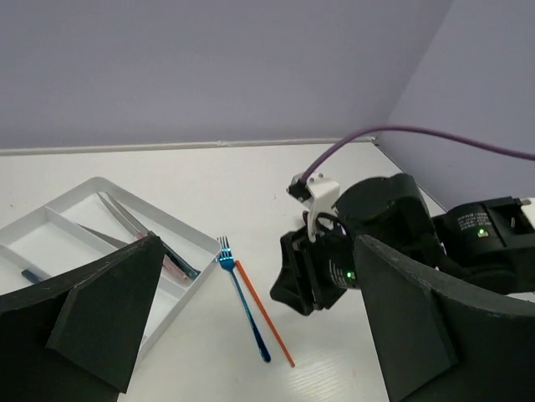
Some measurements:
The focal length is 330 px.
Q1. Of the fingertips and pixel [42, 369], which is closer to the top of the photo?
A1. the fingertips

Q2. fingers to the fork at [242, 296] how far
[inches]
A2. around 14.9 in

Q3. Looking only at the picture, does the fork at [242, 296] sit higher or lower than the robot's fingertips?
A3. lower

